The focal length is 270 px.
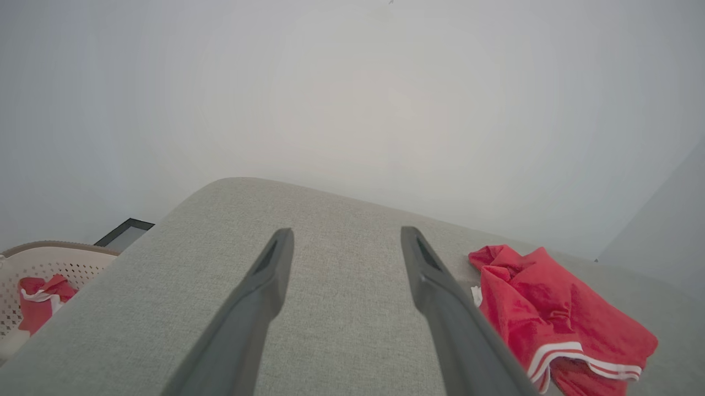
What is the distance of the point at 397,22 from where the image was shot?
479 millimetres

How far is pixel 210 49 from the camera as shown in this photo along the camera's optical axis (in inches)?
20.08

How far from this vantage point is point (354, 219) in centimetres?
43.0

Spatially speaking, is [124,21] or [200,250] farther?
[124,21]

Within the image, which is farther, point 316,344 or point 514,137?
point 514,137

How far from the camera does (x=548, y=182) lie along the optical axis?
25.17 inches

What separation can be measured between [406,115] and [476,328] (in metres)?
0.549

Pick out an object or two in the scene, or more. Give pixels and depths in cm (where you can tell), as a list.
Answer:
- pale perforated basket (39, 264)
- garment (545, 308): 26.5 cm

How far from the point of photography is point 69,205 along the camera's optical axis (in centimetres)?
58.7

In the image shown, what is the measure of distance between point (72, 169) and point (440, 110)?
2.644 ft

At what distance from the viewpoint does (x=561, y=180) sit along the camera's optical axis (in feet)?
2.089

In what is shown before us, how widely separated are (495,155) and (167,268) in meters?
0.642

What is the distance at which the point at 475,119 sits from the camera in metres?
0.569

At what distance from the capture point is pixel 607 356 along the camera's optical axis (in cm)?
24.8

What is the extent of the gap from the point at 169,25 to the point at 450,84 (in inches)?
21.39

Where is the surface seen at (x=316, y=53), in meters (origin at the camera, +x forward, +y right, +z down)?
(0.512, -0.065, -0.259)

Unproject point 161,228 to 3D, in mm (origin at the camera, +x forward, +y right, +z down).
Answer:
(359, -254, 53)

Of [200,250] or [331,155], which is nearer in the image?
[200,250]
